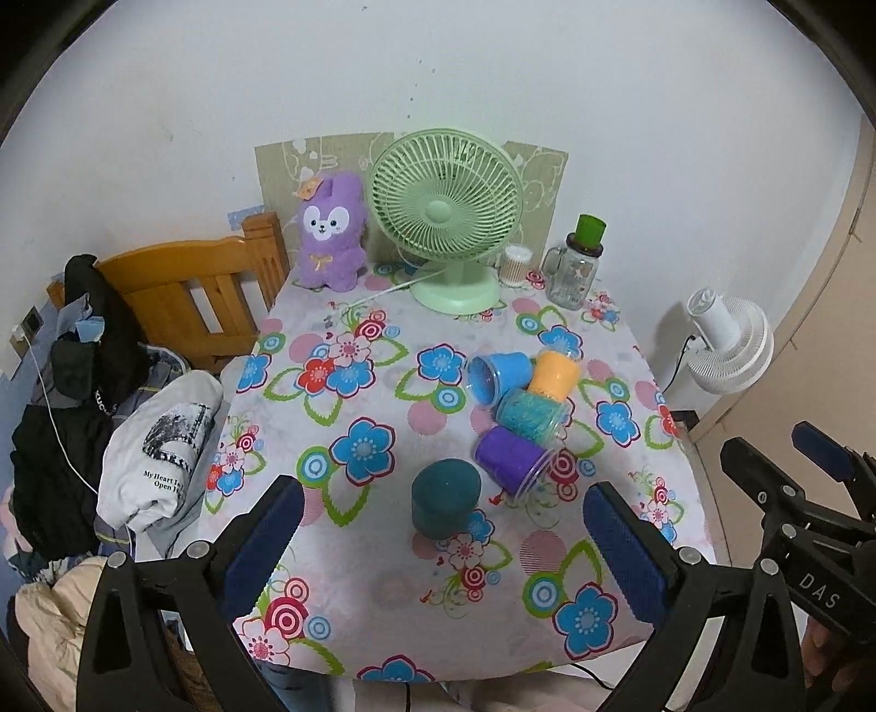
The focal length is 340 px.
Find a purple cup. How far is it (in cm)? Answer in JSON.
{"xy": [510, 461], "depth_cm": 35.9}
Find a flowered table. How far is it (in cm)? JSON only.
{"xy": [384, 598], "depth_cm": 30.6}
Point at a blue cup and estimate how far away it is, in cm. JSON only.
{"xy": [499, 376], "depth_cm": 42.5}
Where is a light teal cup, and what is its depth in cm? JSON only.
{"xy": [529, 412], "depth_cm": 40.4}
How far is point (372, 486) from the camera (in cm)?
39.0
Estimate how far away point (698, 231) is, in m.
0.605
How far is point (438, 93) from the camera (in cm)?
42.1
